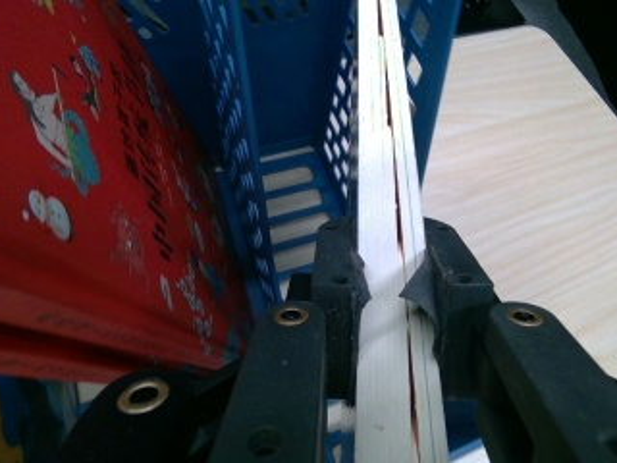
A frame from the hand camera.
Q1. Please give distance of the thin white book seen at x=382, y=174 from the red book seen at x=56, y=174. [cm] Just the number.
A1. 7.2

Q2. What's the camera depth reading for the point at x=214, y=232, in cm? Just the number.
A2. 26.7

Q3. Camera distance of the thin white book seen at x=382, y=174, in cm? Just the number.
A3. 10.9

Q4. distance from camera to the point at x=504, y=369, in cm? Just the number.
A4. 6.3

